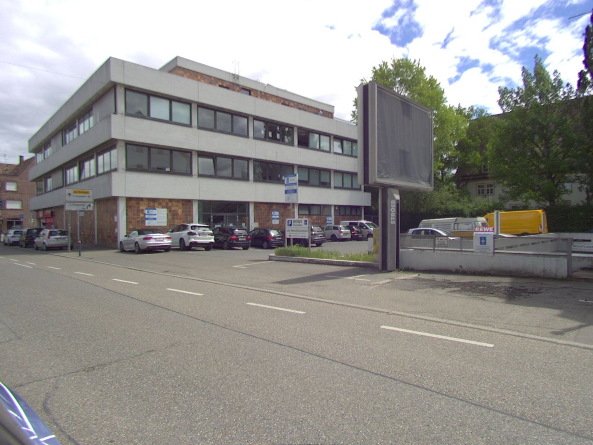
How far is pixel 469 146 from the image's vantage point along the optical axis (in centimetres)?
5304

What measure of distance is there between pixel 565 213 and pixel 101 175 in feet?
126

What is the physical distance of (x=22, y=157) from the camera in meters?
68.7

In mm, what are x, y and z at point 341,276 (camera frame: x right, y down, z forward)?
(1260, 1448, 10147)

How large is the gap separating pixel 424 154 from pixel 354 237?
22.0 metres

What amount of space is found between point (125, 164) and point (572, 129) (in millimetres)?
35930

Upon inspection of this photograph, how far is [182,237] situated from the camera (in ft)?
73.7

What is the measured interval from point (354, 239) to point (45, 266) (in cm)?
2436

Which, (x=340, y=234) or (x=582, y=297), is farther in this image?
(x=340, y=234)

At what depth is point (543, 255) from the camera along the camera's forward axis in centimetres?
1040

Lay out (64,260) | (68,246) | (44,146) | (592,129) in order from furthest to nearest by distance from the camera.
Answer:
1. (44,146)
2. (592,129)
3. (68,246)
4. (64,260)

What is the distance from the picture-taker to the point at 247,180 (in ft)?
105

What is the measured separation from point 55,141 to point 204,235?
2706cm

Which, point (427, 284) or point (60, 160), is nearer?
point (427, 284)

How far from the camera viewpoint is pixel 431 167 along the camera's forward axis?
1283cm

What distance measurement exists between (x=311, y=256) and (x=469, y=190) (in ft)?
170

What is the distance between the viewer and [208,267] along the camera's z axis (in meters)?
13.4

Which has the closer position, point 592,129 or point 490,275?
point 490,275

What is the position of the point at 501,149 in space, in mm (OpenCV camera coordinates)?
(20168, -6993, 35609)

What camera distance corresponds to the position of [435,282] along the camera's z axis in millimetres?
8750

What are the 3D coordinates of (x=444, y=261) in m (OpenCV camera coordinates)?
(4.33, 1.10, 10.61)

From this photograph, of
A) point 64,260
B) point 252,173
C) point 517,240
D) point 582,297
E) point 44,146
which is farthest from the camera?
point 44,146

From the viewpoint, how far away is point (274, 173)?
3784 centimetres
